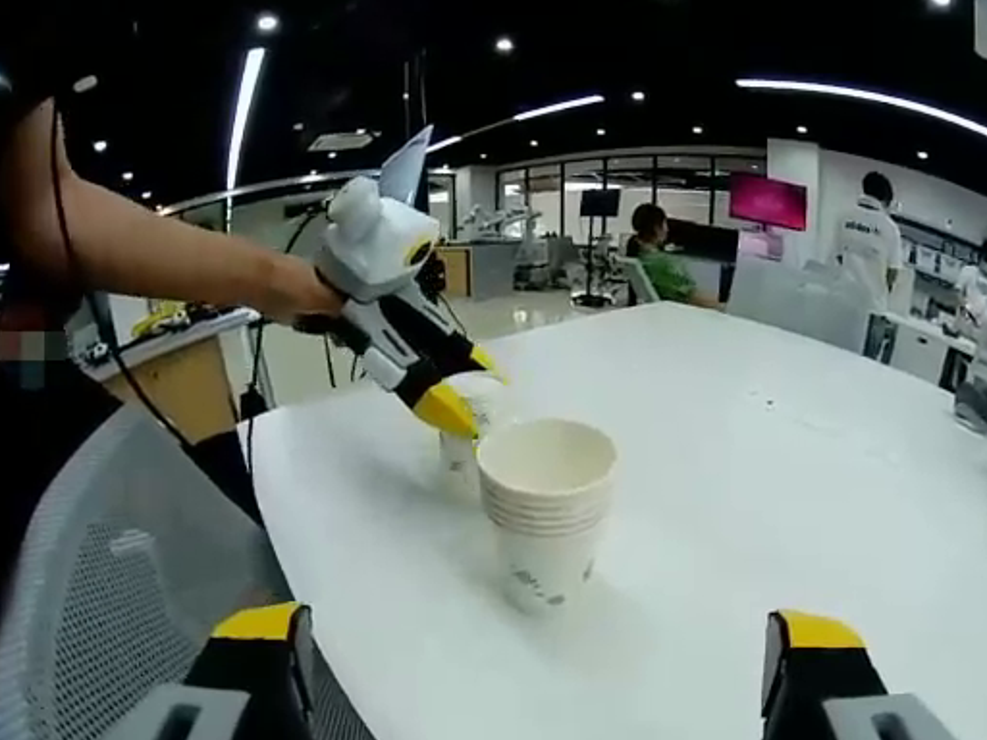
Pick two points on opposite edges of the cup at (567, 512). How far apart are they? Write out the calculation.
True size ≈ 6.0 cm
Endpoints: (492, 522), (609, 507)
Size in the image = √((609 − 492)² + (522 − 507)²) = 118 px
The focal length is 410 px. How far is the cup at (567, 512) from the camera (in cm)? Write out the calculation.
Distance from the camera = focal length × true size ÷ size in the image = 410 × 6.0 ÷ 118 = 20.8 cm
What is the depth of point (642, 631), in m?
0.223
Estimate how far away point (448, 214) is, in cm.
537.8
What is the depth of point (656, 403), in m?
0.526
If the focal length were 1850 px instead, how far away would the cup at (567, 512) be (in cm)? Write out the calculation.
Distance from the camera = focal length × true size ÷ size in the image = 1850 × 6.0 ÷ 118 = 94.1 cm
